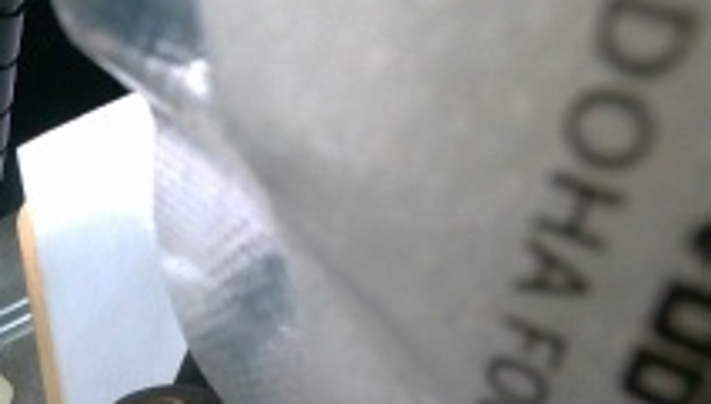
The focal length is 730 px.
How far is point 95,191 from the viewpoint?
1.094 ft

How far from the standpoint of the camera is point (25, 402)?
1.153 meters

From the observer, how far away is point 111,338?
27.3 cm

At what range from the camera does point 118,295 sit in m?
0.287

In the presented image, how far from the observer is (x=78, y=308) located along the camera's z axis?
0.288 metres

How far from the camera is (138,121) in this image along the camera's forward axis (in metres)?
0.364

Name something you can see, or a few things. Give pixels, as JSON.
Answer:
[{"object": "bag", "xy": [572, 195]}]

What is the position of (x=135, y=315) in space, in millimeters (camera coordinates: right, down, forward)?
(-86, 45, 279)

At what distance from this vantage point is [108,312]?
283 millimetres

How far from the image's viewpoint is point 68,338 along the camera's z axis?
27.9cm
